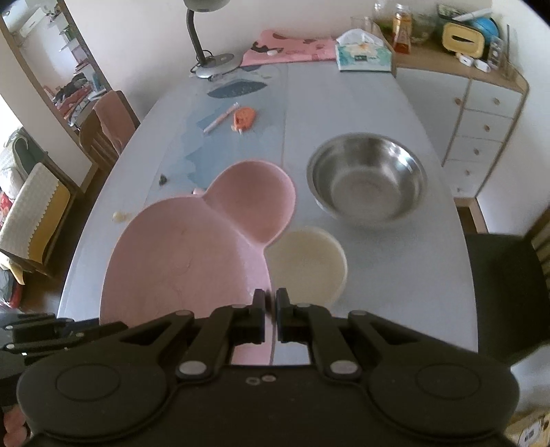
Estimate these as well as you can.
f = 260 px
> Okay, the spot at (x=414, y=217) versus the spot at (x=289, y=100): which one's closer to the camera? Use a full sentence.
Of the spot at (x=414, y=217) and the spot at (x=289, y=100), nearest the camera position is the spot at (x=414, y=217).
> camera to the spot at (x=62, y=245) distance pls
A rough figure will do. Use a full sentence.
Measured from the camera, the spot at (x=62, y=245) is 1.55m away.
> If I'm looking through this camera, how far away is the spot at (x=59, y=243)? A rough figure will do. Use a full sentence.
The spot at (x=59, y=243) appears at a camera distance of 1.55m.
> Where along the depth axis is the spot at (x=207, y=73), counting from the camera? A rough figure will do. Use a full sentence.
From where the picture was taken, the spot at (x=207, y=73) is about 0.76m away.
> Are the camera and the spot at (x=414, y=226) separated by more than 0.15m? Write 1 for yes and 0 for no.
1
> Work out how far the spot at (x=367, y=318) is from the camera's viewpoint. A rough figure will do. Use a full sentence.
By my estimate, the spot at (x=367, y=318) is 0.08m from the camera.
